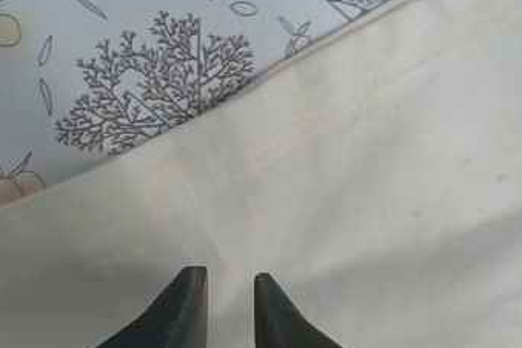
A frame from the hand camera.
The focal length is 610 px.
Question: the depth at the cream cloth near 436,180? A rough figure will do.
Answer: 187 mm

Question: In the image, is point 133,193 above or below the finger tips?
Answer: above

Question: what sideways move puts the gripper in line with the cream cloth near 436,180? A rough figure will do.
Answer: right 65 mm

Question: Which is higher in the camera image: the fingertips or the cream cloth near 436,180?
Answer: the cream cloth near 436,180

